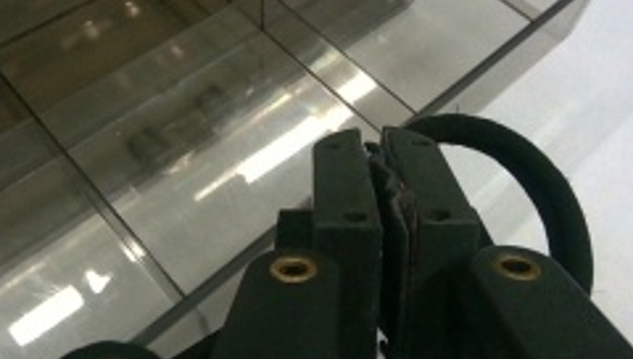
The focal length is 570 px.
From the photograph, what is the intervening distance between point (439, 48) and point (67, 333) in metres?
0.17

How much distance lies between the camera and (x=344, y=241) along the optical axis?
0.08m

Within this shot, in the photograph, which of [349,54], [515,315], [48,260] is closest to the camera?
[515,315]

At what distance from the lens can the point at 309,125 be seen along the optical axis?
0.675ft

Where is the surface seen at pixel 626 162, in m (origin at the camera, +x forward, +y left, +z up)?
(0.201, -0.109, 0.006)

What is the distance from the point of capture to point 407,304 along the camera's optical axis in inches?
3.15

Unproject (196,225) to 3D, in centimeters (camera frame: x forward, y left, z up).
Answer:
(18.3, 3.8, -1.5)

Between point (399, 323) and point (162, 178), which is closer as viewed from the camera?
point (399, 323)

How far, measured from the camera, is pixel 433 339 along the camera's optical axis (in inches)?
3.21

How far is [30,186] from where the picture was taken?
16.6 centimetres

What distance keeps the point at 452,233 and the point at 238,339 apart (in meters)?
0.03

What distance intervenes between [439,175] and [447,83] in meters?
0.14

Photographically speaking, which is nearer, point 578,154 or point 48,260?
point 48,260

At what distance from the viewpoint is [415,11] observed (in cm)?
24.0

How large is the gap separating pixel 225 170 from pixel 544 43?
4.32 inches

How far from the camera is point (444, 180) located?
86 mm

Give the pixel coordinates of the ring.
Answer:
(542, 175)

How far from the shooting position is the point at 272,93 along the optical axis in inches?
8.35
